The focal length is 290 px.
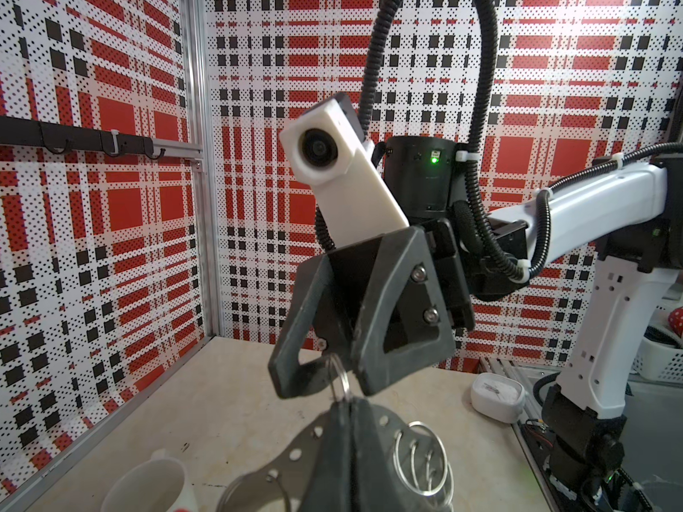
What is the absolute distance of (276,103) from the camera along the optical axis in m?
0.676

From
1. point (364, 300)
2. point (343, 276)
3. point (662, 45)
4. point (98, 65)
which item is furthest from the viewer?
point (662, 45)

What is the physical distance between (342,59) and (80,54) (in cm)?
45.5

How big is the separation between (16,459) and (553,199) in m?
0.784

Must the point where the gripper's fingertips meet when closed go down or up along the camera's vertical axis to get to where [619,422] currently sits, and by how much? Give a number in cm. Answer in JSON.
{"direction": "down", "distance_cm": 15.3}

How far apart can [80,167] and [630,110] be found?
101.1 cm

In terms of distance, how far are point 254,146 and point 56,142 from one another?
0.372 m

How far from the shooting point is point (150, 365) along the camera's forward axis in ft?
2.135

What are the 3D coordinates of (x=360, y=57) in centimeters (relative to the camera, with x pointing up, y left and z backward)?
(40.2, -4.3, -62.0)

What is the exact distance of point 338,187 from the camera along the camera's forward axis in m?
0.163

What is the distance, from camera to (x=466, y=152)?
0.214 meters

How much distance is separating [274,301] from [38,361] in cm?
45.1

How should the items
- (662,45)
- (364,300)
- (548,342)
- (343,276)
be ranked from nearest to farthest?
(364,300), (343,276), (662,45), (548,342)

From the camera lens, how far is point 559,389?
0.399 meters

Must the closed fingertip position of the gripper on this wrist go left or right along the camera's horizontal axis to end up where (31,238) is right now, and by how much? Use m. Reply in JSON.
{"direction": "left", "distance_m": 0.443}

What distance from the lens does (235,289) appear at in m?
0.818

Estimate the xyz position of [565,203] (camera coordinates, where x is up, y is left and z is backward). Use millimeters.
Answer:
(47, -213, -266)

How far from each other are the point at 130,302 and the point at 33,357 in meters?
0.162

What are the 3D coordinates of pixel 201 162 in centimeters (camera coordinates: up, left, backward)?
(21.4, 34.0, -71.3)

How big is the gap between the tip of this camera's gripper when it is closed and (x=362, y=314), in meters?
0.033

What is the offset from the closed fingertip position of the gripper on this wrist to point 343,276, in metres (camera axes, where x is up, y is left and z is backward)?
(0.039, 0.001, -0.079)

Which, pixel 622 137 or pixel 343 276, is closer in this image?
pixel 343 276

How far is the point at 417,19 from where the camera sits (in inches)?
22.96

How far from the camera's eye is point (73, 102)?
445 mm

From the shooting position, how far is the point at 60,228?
0.457 m

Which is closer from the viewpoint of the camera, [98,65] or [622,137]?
[98,65]

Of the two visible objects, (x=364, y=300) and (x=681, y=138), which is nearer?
(x=364, y=300)
